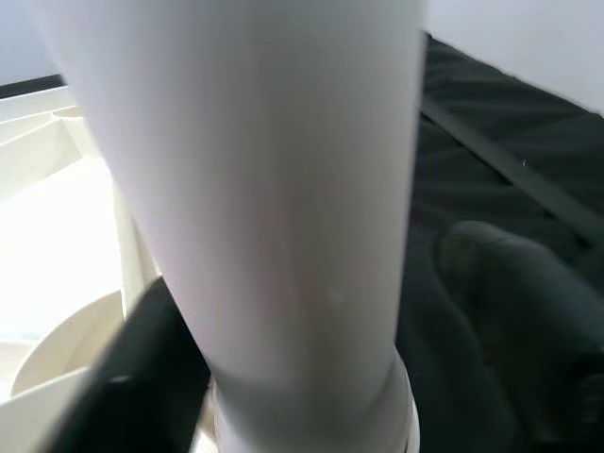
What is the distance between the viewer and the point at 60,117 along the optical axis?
0.280m

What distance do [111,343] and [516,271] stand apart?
70 millimetres

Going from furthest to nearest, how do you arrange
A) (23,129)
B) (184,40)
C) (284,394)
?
1. (23,129)
2. (284,394)
3. (184,40)

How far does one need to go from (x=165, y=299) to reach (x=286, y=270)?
0.082ft

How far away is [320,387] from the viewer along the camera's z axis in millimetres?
61

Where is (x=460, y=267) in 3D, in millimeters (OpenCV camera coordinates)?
(36, 10, 85)

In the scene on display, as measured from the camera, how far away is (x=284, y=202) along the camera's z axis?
4.8 cm

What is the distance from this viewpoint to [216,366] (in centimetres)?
6.3

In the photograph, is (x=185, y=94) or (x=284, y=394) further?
(x=284, y=394)

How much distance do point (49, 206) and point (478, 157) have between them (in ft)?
1.118

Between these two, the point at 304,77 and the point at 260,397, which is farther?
the point at 260,397

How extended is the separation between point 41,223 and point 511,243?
0.258 meters

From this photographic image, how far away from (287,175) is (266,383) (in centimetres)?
3.5

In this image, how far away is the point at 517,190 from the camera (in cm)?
29.4

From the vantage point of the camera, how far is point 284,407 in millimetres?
63

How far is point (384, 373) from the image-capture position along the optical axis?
0.071 m

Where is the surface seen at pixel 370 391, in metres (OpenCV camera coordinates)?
(0.012, 0.031, 0.069)

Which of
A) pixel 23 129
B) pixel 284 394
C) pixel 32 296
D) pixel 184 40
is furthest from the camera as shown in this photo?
pixel 23 129

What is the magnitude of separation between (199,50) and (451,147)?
0.354m

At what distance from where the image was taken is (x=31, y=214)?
0.240m

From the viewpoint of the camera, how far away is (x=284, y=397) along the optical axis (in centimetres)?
6.2

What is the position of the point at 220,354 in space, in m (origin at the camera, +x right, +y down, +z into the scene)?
(-0.013, 0.021, 0.061)

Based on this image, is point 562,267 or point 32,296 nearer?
point 562,267
